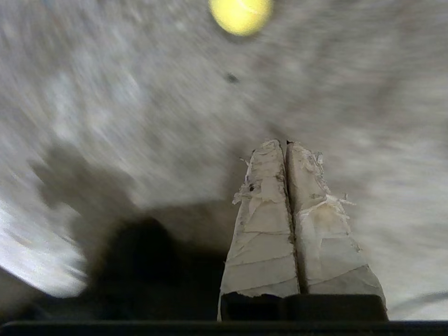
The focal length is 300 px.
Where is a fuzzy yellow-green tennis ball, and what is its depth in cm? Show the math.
Location: (241, 15)
Endpoints: (214, 18), (269, 18)
Size in the image = 269 − 214 = 55 px
True size ≈ 6.1 cm
Depth = focal length × true size ÷ size in the image = 300 × 6.1 ÷ 55 = 33.3 cm
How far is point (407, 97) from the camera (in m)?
0.395
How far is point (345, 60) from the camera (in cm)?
37.9
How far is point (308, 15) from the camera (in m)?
0.358
